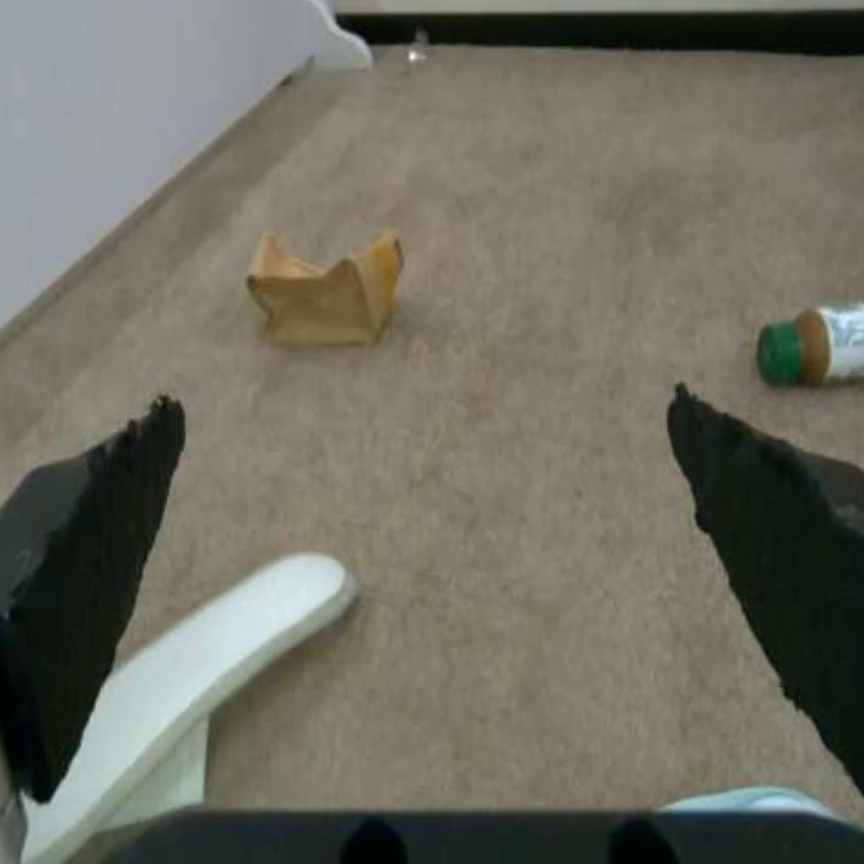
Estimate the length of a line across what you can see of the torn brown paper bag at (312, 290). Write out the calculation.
Physical size ≈ 16.0 cm
Edges: (249, 292), (397, 289)
Apparent size = √((397 - 249)² + (292 - 289)²) = 148 px
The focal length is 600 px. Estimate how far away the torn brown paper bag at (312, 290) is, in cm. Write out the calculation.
Depth = focal length × physical size / apparent size = 600 × 16.0 / 148 = 64.9 cm
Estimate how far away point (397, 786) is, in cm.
38.6
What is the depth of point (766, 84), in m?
0.94
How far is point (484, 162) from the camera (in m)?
0.91
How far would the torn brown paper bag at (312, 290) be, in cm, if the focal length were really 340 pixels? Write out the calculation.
Depth = focal length × physical size / apparent size = 340 × 16.0 / 148 = 36.8 cm
